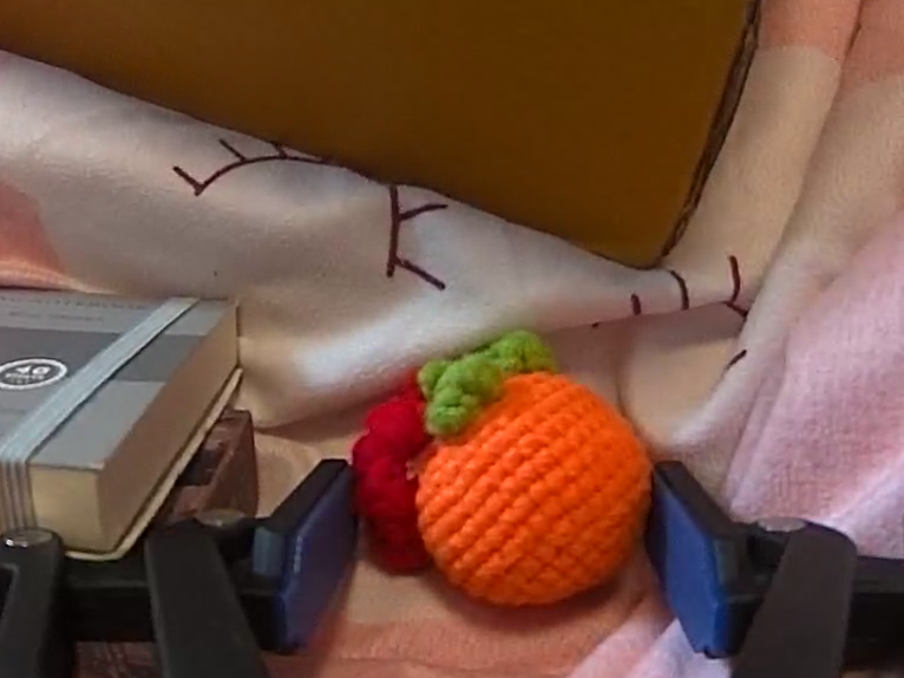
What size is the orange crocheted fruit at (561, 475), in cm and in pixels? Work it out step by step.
Real size: about 3.7 cm
Endpoints: (449, 580), (623, 418)
Size in the image = sqrt((623 - 449)^2 + (580 - 418)^2) = 238 px
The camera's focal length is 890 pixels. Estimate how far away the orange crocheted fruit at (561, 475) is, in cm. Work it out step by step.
Distance from the camera = focal length * real size / size in the image = 890 * 3.7 / 238 = 13.8 cm
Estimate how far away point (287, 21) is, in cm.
15.6
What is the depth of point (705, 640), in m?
0.097
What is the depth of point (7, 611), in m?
0.071
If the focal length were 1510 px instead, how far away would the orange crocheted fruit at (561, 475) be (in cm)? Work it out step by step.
Distance from the camera = focal length * real size / size in the image = 1510 * 3.7 / 238 = 23.5 cm
